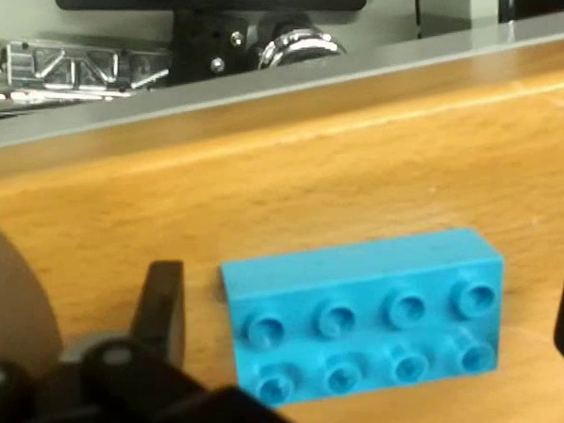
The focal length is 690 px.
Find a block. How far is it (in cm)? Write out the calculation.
Pixel: (368, 319)
Endpoints: (232, 337), (502, 298)
Size in the image = sqrt((502 - 232)**2 + (337 - 298)**2) = 273 px
True size ~ 6.3 cm
Depth = focal length * true size / size in the image = 690 * 6.3 / 273 = 15.9 cm
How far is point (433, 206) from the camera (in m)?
0.171
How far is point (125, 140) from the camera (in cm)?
17.2
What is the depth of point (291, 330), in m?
0.158
